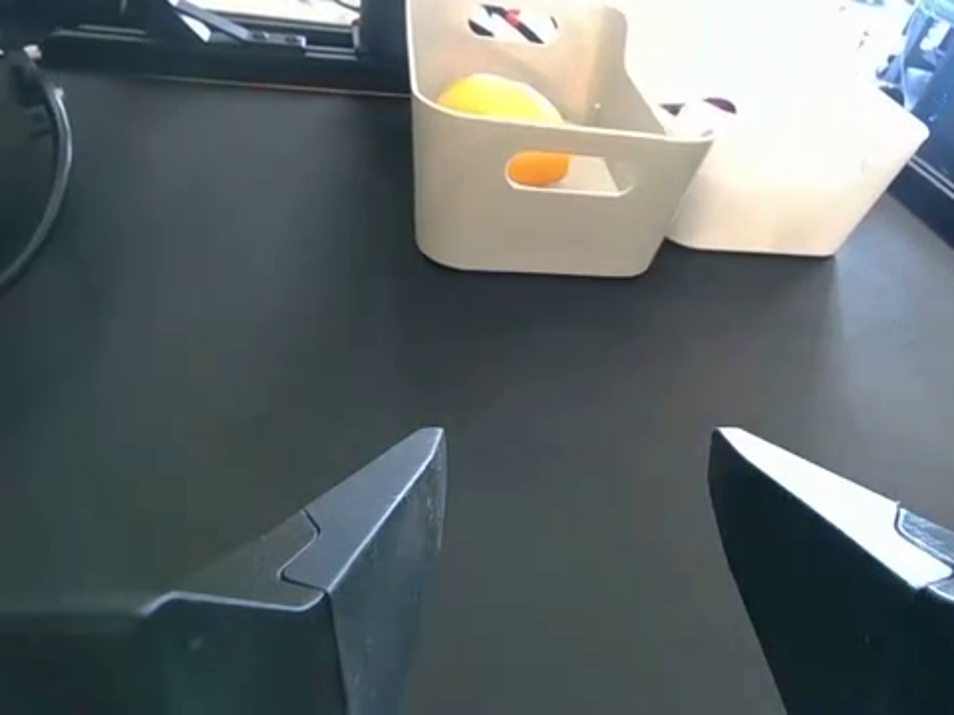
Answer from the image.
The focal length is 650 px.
Question: What's the planar correction from the current tool axis to the yellow lemon in metres? Just the number. Count right and down as positive.
Answer: -0.035, -0.066

Question: Along the gripper's forward direction, how far do the fingertips have left to the white basket seen at (579, 229) in metres? Just the number.
Answer: 0.214

Question: 0.56 m forward along the gripper axis — would that still leave it short of the yellow lemon?
Answer: no

